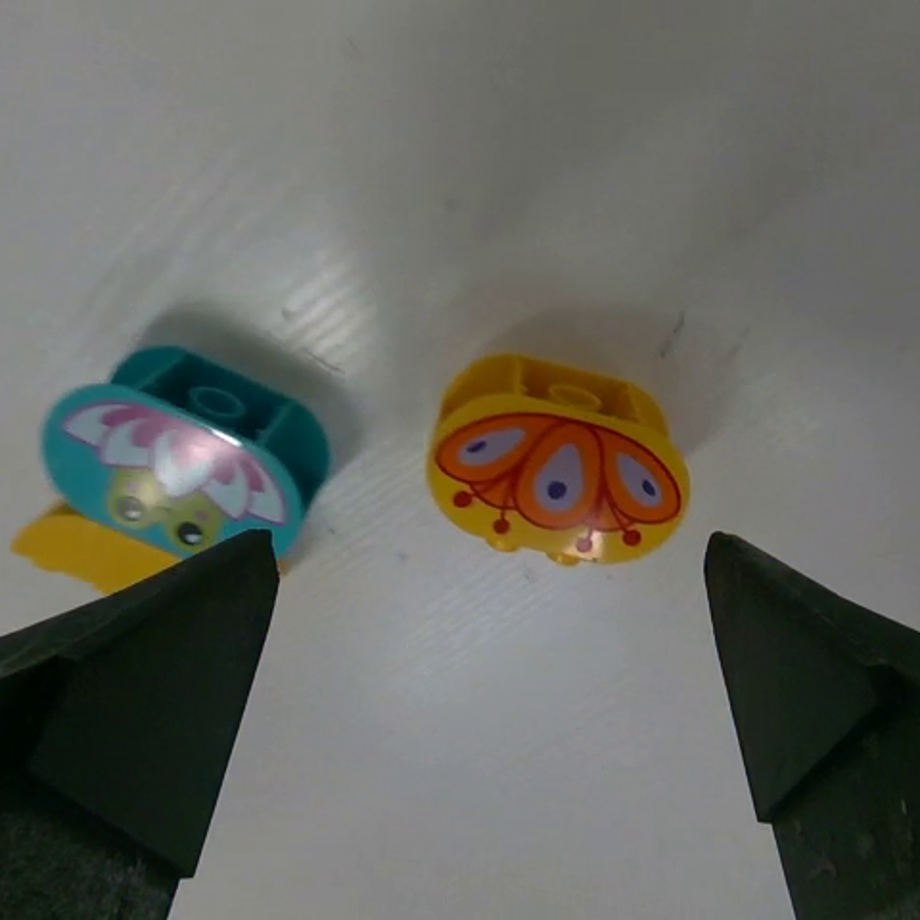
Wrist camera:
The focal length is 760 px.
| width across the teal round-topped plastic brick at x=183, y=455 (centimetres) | 6.0 |
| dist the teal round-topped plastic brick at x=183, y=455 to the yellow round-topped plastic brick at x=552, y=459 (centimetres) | 8.6 |
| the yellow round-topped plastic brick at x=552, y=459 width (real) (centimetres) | 6.1 |
